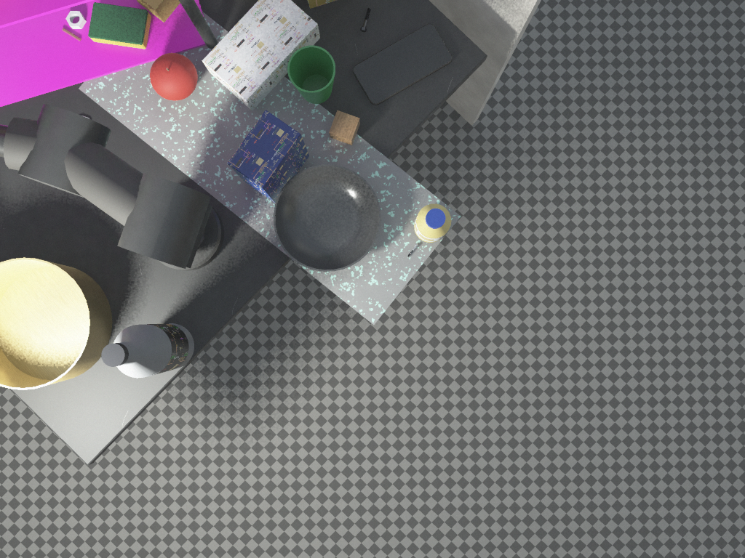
Please tell me the depth of the cube near column 344, row 127 as seen from the camera. (in centimetres) Roughly is fine.
Answer: 132
distance camera the cup near column 312, row 73
(in centimetres) Roughly is fine.
Answer: 135
What's the camera's distance to the sponge near column 119, row 25, in centimetres? Roughly is fine.
Answer: 133
Estimate the distance between the camera and point column 464, row 155. (in centimetres) Roughly is fine.
Answer: 206
